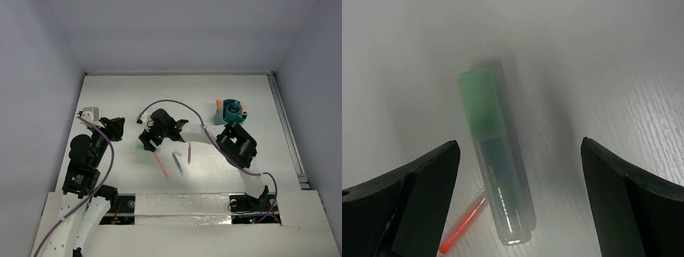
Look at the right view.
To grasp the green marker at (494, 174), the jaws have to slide left.
